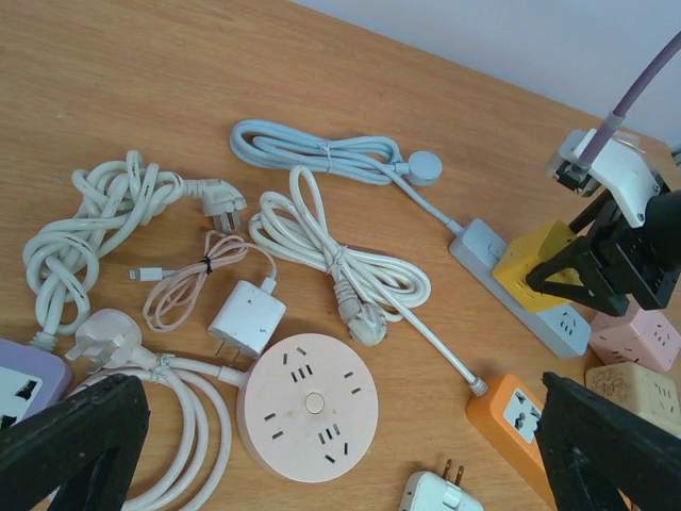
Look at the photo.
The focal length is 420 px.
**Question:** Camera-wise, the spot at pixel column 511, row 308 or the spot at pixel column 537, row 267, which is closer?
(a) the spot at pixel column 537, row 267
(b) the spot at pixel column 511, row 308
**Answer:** a

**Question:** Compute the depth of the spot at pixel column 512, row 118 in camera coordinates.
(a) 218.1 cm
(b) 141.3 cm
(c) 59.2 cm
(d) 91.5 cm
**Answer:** c

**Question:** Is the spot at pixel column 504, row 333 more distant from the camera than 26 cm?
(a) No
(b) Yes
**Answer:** b

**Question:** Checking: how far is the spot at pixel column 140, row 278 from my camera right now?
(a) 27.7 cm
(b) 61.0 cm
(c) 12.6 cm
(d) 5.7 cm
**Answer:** a

